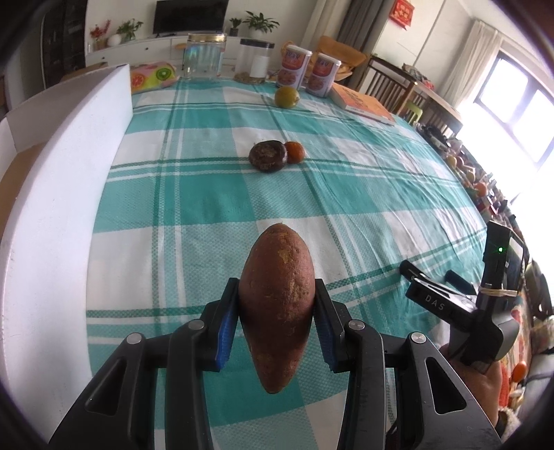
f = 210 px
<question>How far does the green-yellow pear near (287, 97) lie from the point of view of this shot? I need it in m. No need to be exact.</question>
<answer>Approximately 0.35 m</answer>
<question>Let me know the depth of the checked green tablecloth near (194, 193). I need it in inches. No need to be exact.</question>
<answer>Approximately 8 in</answer>
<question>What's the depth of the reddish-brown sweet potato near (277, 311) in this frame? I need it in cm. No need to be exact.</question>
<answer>Approximately 9 cm</answer>
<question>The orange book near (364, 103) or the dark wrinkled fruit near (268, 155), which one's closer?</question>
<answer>The dark wrinkled fruit</answer>
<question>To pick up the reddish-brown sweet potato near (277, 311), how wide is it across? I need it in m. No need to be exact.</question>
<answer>Approximately 0.04 m</answer>
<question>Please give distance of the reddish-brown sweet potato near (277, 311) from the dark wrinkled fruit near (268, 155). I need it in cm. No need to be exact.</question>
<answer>Approximately 20 cm</answer>
